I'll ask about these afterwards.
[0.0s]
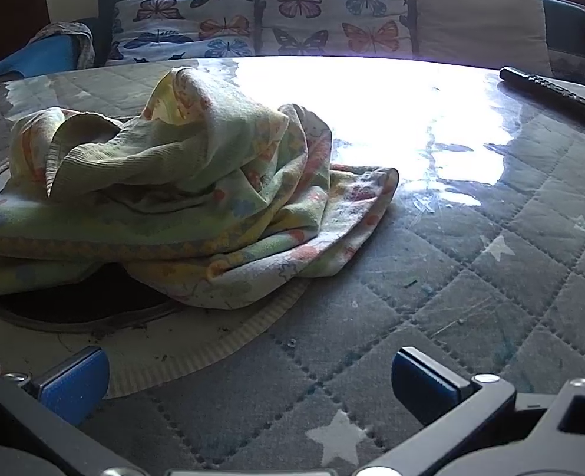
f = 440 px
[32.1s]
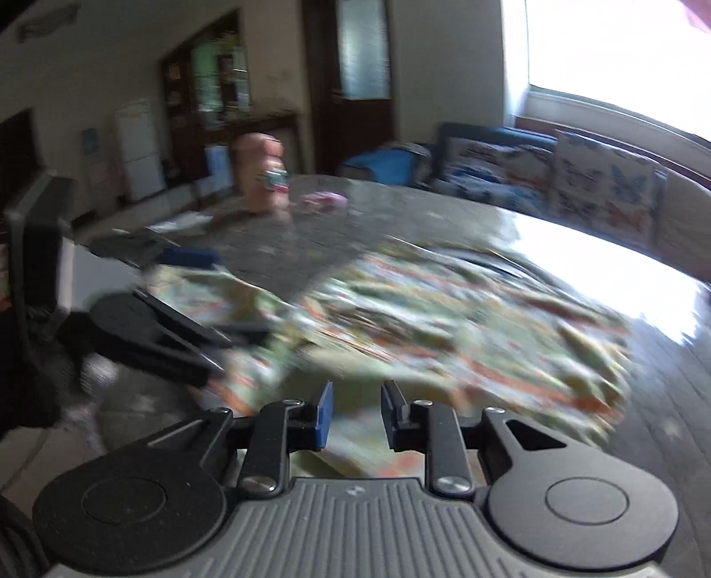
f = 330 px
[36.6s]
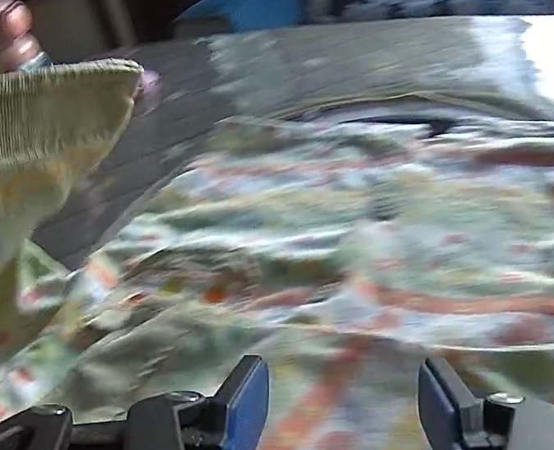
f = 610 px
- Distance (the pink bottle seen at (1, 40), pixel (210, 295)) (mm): 436
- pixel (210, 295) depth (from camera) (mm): 311
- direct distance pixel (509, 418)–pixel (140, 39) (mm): 2967
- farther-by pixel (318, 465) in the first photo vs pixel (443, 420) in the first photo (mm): 73
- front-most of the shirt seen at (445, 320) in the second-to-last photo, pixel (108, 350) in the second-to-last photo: pixel (108, 350) in the second-to-last photo
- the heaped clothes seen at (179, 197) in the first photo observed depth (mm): 210
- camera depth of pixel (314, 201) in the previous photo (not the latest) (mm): 608
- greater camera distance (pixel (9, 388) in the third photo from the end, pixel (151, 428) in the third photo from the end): pixel (151, 428) in the third photo from the end
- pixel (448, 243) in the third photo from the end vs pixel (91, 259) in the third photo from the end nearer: pixel (91, 259) in the third photo from the end
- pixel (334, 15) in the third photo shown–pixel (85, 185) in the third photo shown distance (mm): 1467
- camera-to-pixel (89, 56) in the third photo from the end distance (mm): 1523
